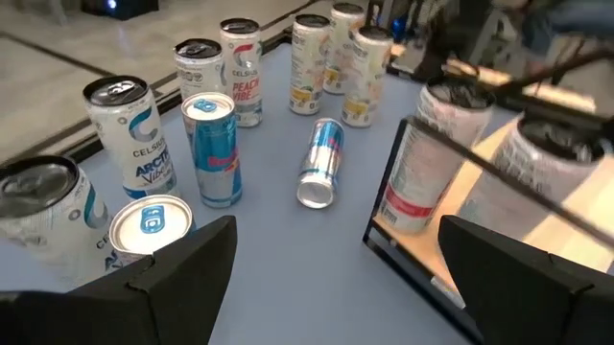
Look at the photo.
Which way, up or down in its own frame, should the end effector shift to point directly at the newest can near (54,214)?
down

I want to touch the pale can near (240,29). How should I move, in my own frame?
left: 11 centimeters, up: 10 centimeters and forward: 36 centimeters

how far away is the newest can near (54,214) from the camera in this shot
about 18 centimeters

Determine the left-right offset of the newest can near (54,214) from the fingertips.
left: 16 centimeters

